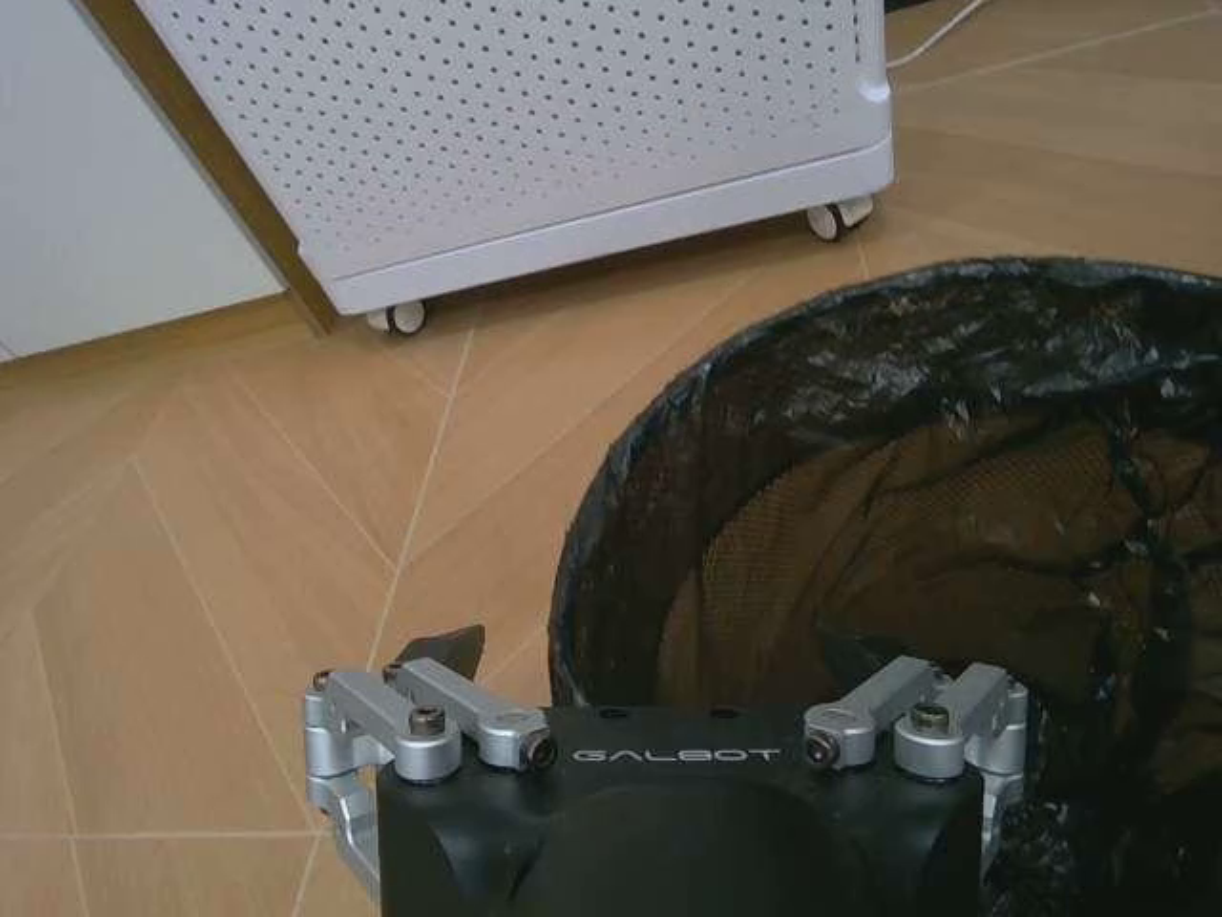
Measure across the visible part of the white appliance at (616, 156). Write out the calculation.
Actual size ≈ 55.3 cm
Edge pixels: (245, 156), (890, 156)
Apparent size = 890 − 245 = 645 px
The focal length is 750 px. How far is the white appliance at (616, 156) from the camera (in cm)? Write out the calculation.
Distance = focal length × actual size / apparent size = 750 × 55.3 / 645 = 64.3 cm
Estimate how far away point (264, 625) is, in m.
0.598
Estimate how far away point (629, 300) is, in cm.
74.0
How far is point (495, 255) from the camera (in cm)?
70.6
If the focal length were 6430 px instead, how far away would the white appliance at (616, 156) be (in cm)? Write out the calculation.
Distance = focal length × actual size / apparent size = 6430 × 55.3 / 645 = 551.3 cm
